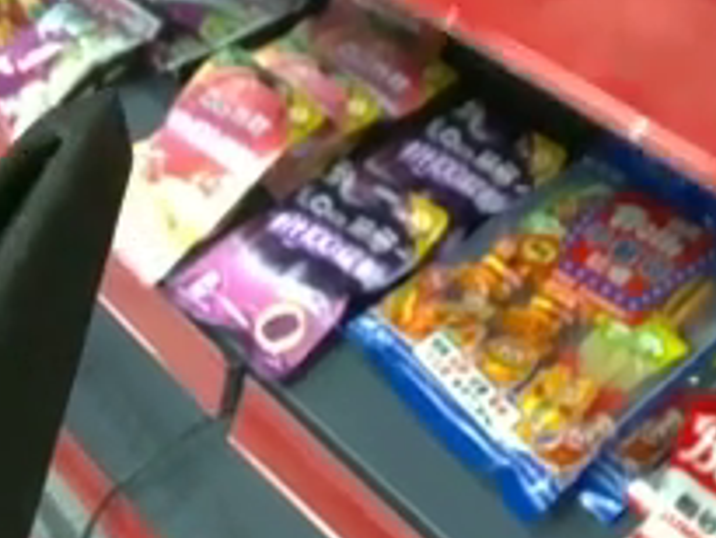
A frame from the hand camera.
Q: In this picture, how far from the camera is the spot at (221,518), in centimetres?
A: About 110.9 cm.
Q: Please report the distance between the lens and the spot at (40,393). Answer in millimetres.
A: 107 mm.
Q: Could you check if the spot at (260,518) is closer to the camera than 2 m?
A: yes
